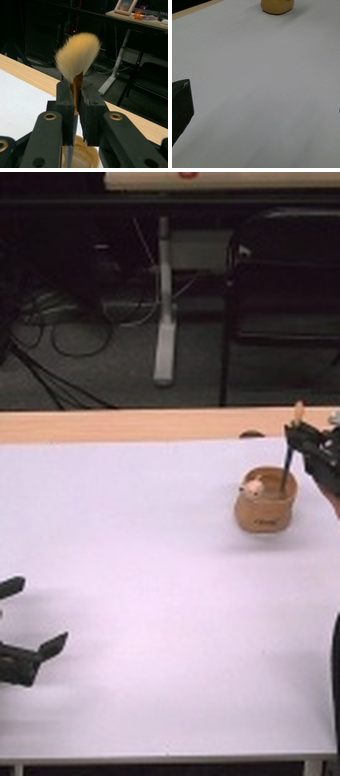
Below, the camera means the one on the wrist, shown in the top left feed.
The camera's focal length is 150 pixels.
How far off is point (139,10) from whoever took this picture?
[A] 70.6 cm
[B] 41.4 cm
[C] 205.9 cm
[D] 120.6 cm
D
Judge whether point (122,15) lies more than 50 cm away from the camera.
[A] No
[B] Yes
B
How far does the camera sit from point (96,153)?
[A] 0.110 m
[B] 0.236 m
B
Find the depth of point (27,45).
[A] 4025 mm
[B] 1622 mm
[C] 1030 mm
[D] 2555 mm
B
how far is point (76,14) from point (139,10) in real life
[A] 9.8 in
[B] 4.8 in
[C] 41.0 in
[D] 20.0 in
D
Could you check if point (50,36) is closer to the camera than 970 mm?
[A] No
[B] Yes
A
